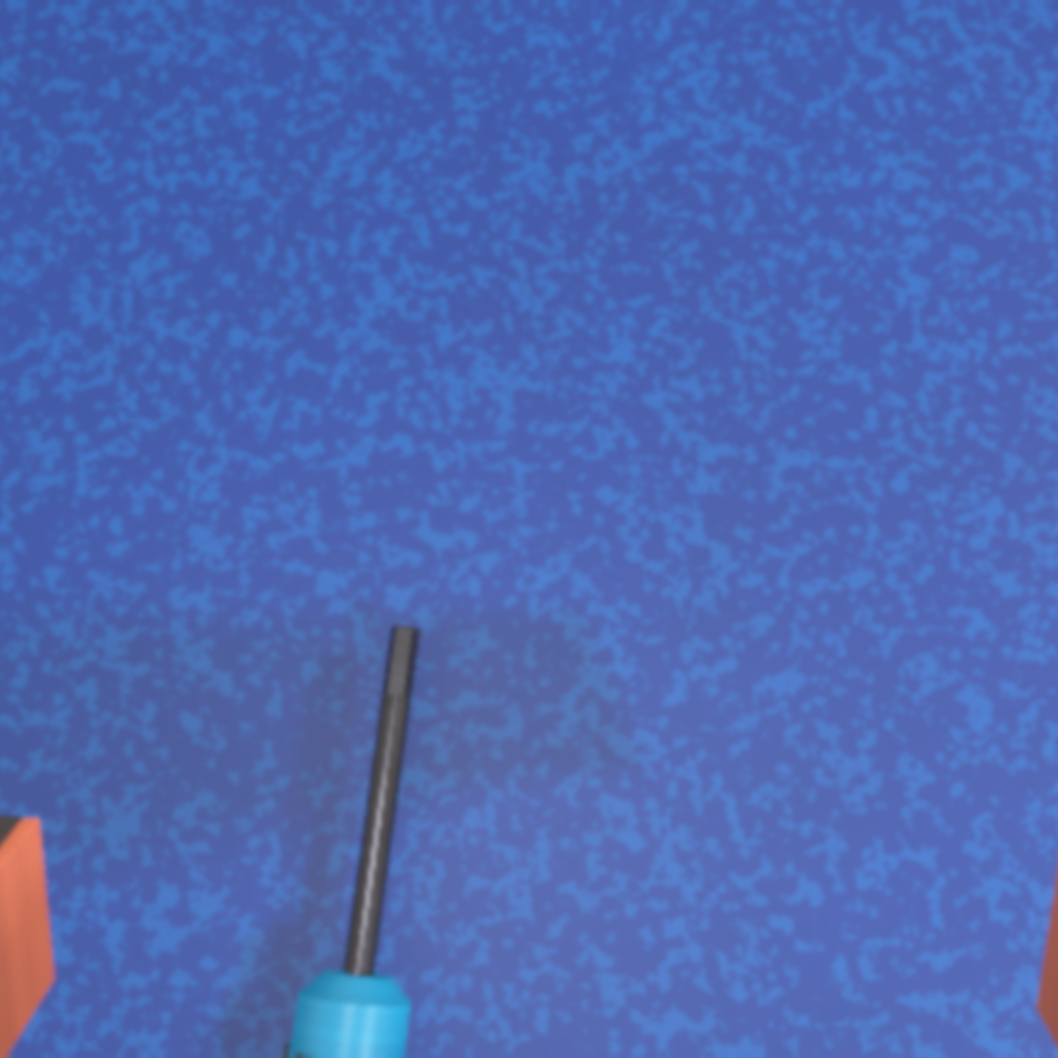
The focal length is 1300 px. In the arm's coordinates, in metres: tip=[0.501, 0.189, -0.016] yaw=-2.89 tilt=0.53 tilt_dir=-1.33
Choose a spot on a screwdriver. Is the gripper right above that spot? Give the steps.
Screwdriver: pixel (359, 996)
Going straight down, the gripper lands at: (543, 894)
Error right in the image: about -0.024 m
Error up in the image: about -0.012 m
Image right, in the arm's axes = (cos(yaw), sin(yaw)) = (cos(-2.89), sin(-2.89)) = (-0.969, -0.249)
Image up, in the arm's axes = (-sin(yaw), cos(yaw)) = (0.249, -0.969)
Move = error right * image right + error up * image up = -0.024 * (-0.969, -0.249) + (-0.012) * (0.249, -0.969) = (0.020, 0.018) m
Target = tip + move = (0.501, 0.189) + (0.020, 0.018) = (0.521, 0.207) m
Length of the move = sqrt(0.020^2 + 0.018^2) = 0.027 m
Lined up (within 0.02 m)? 0.027 >= 0.02, so no
